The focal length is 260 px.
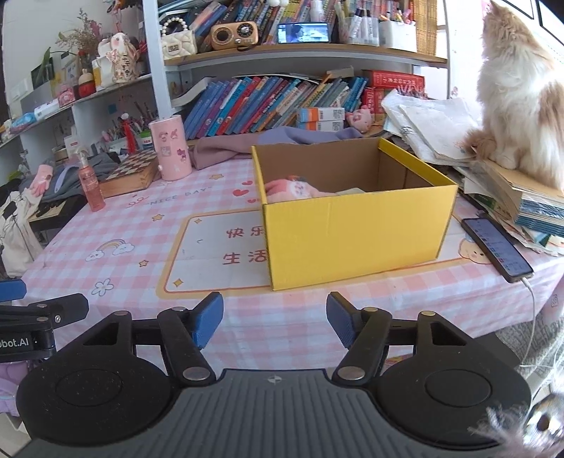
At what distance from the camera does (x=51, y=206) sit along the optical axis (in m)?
0.588

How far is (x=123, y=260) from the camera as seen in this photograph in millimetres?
378

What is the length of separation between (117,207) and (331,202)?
520 mm

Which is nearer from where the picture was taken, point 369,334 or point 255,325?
point 369,334

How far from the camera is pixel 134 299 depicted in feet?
1.014

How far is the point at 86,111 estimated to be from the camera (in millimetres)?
769

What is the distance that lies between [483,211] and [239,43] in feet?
2.467

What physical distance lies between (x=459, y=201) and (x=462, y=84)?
0.520 m

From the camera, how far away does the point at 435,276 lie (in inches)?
11.85

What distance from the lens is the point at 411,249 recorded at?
0.305m

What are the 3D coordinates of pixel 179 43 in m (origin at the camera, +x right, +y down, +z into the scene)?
(-0.274, -0.562, 0.587)

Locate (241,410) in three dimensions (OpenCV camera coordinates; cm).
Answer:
(-0.6, 3.6, 4.5)

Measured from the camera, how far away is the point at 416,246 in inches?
11.93

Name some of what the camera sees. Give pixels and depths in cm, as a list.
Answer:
- pink cylinder [172, 148]: 59.5 cm
- phone [495, 245]: 31.6 cm
- pink glove [293, 189]: 42.1 cm
- wooden chessboard box [130, 173]: 59.5 cm
- yellow cardboard box [356, 236]: 27.7 cm
- pink spray bottle [91, 185]: 51.2 cm

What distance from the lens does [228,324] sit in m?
0.301

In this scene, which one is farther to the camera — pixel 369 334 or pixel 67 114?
pixel 67 114

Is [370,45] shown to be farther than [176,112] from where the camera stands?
No

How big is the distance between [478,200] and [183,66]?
0.924 metres
